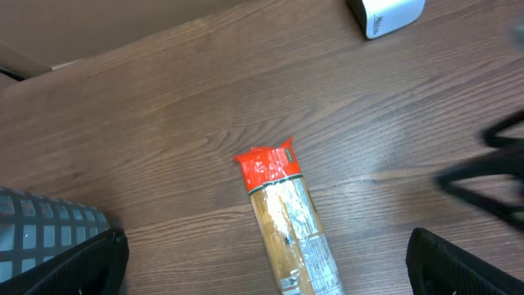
In this picture, how far from the camera is the white barcode scanner, in m? 0.391 m
wrist view, how much up or down to line the jaws with the white barcode scanner, in m? up: 0.076 m
Does the white barcode scanner lie on the left-hand or right-hand side of the gripper? right
